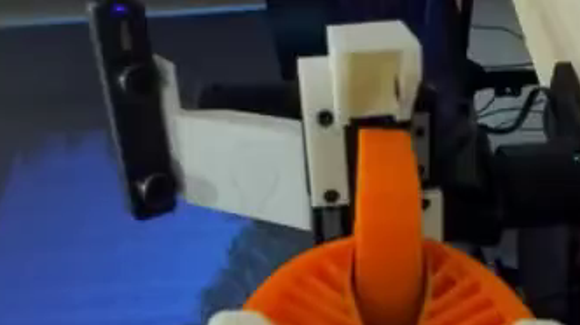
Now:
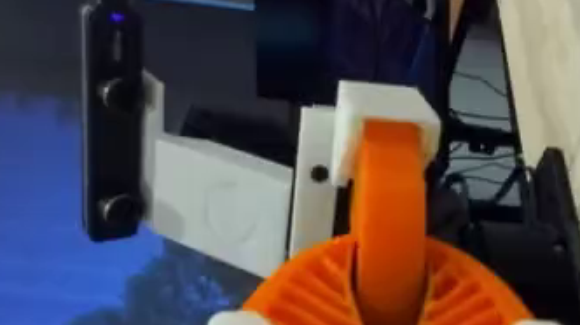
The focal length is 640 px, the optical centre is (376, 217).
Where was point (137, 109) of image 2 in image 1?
[154, 91]
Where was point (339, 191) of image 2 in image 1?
[346, 129]
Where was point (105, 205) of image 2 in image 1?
[142, 185]
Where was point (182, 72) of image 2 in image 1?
[210, 81]
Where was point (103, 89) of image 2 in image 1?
[120, 78]
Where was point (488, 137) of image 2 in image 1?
[512, 79]
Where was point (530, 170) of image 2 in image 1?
[544, 89]
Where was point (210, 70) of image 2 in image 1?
[236, 74]
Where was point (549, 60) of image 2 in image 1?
out of view
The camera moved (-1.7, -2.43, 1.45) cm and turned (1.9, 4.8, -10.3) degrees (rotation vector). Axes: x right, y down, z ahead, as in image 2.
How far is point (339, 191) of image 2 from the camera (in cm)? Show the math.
In image 1: (346, 129)
Lens distortion: small
With the camera's turn undone = (346, 129) rotated by (-1.9, -4.8, 10.3) degrees = (307, 141)
Shift in y = 141 - 191 = -50 px
Pixels from centre = 141 - 217 = -76 px
Depth = (focal length · move down - pixels from centre · move ahead) / shift = (640 · (-2.43) - (-76) · 1.45) / (-50) = (-1555.2 - (-110.2)) / (-50) = -1445 / (-50) = 28.9 cm
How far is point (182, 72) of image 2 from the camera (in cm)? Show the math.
In image 1: (210, 81)
Lens distortion: small
With the camera's turn undone = (210, 81) rotated by (-1.9, -4.8, 10.3) degrees = (179, 67)
Shift in y = 67 - 72 = -5 px, too small to triangulate
Depth by eye ≈ 285.6 cm
